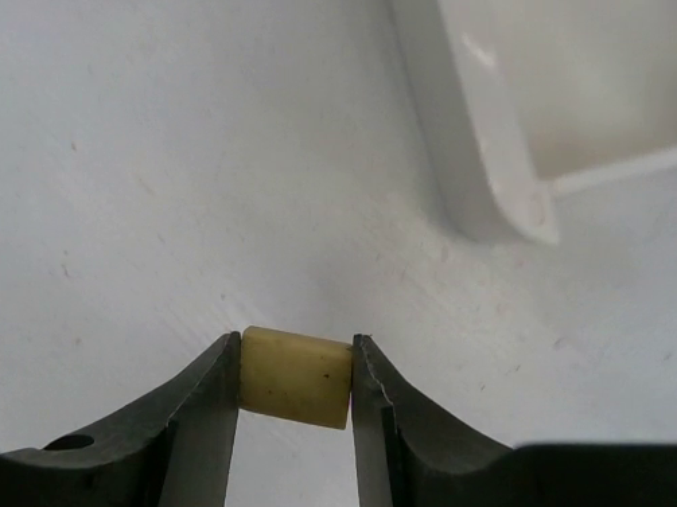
Estimate the camera's range to the yellowish cylinder located at [296, 377].
A) 7cm B) 13cm C) 23cm D) 4cm
B)
the depth at the spot at [622, 336]?
A) 23cm B) 74cm C) 41cm
A)
Quick one: depth of the spot at [447, 373]?
A) 23cm B) 14cm C) 40cm
A)
Between the yellowish cylinder located at [296, 377] and the spot at [607, 38], how far is it?
A) 9cm B) 20cm C) 93cm D) 43cm
B)
Estimate depth: the spot at [607, 38].
A) 101cm B) 38cm C) 62cm D) 23cm
D)
camera to the spot at [442, 36] distance pls
A) 70cm B) 34cm C) 144cm D) 16cm
D)
Is it the spot at [395, 163] or the spot at [644, 461] that's closer to the camera?
A) the spot at [395, 163] B) the spot at [644, 461]
B)
